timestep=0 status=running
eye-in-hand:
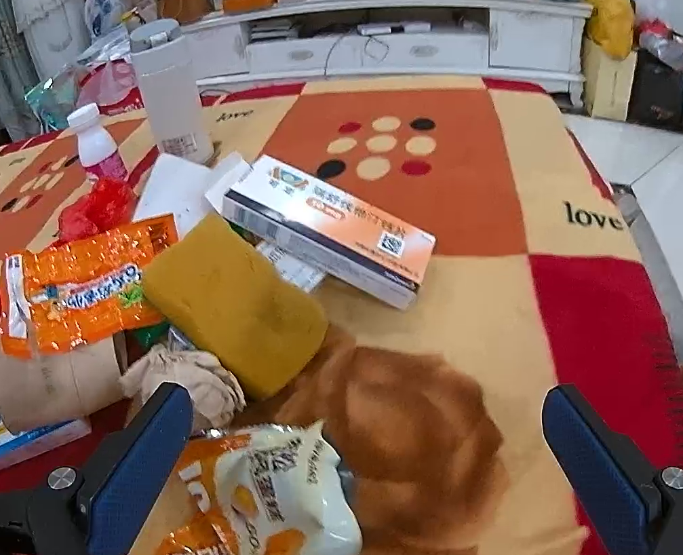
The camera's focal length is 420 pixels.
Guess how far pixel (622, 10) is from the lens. 109.6 cm
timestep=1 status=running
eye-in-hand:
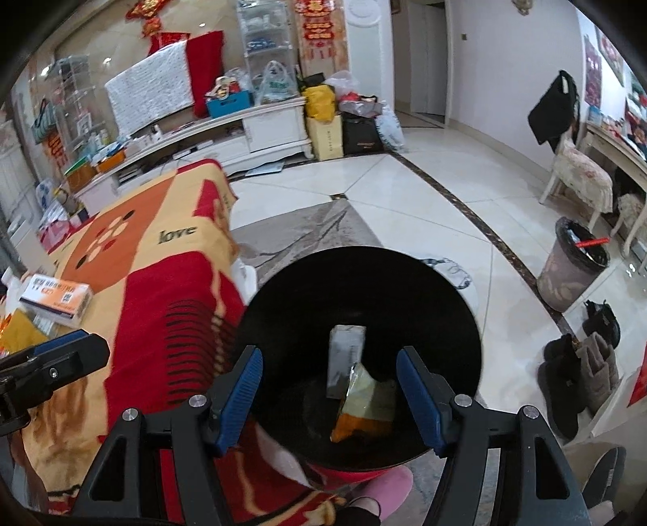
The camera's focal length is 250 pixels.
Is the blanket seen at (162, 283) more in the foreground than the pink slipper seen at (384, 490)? Yep
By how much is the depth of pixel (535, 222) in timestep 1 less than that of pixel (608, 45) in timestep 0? 16.5 cm
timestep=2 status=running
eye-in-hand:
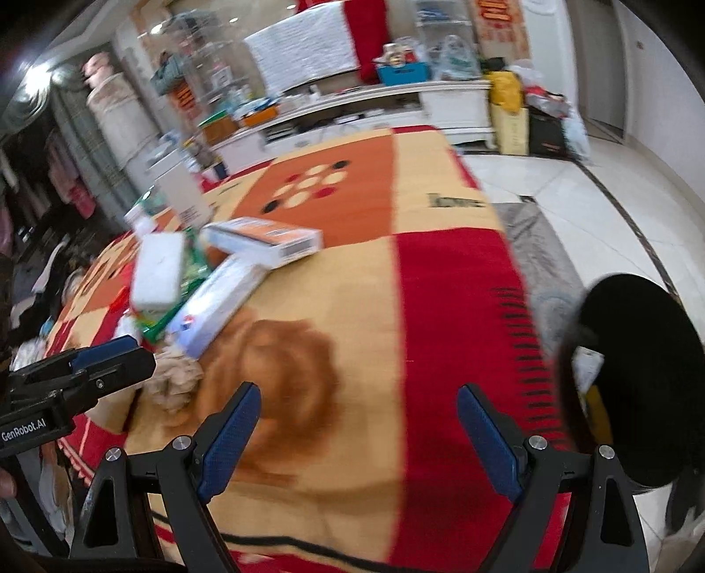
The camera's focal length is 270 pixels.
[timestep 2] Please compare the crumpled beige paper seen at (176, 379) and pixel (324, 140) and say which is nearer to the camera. The crumpled beige paper seen at (176, 379)
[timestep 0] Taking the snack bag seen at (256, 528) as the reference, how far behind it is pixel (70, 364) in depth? 4.8 cm
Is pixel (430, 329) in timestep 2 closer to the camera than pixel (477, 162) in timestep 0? Yep
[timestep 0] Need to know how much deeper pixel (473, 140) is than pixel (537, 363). 18.5 cm
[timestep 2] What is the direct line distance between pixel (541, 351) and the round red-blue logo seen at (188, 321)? 28.9 cm
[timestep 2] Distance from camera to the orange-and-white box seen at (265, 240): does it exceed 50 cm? Nope
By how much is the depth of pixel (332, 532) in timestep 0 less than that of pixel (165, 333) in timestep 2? 11.4 cm
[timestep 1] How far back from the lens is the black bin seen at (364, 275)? 27.1 cm
